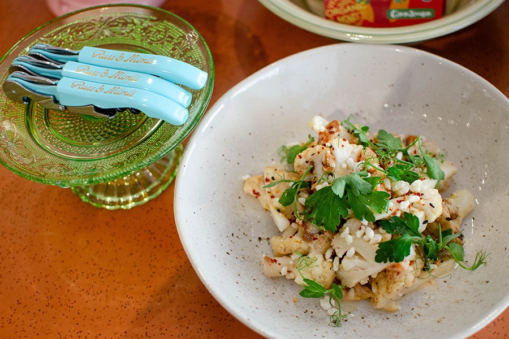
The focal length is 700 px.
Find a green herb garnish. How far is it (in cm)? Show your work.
Position in the image: (426, 242)
Edge pixels: (380, 225), (487, 256)
Apparent size = √((487 − 380)² + (256 − 225)²) = 111 px
Real size ≈ 6.4 cm
Distance = focal length × real size ÷ apparent size = 700 × 6.4 ÷ 111 = 40.4 cm
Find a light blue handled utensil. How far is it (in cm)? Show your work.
Position in the image: (93, 96)
Edge pixels: (4, 83), (188, 112)
Apparent size = √((188 − 4)² + (112 − 83)²) = 186 px
Real size ≈ 11.5 cm
Distance = focal length × real size ÷ apparent size = 700 × 11.5 ÷ 186 = 43.3 cm
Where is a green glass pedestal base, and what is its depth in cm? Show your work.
Position in the image: (133, 185)
Edge pixels: (87, 202), (177, 167)
Apparent size = √((177 − 87)² + (202 − 167)²) = 97 px
Real size ≈ 7.1 cm
Distance = focal length × real size ÷ apparent size = 700 × 7.1 ÷ 97 = 51.2 cm
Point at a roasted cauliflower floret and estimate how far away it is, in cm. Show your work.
Position in the image: (414, 200)
Edge pixels: (391, 199), (441, 203)
Apparent size = √((441 − 391)² + (203 − 199)²) = 50 px
Real size ≈ 3.0 cm
Distance = focal length × real size ÷ apparent size = 700 × 3.0 ÷ 50 = 42.0 cm
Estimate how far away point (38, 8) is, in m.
0.633
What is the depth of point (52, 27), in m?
0.513
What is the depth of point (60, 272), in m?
0.475
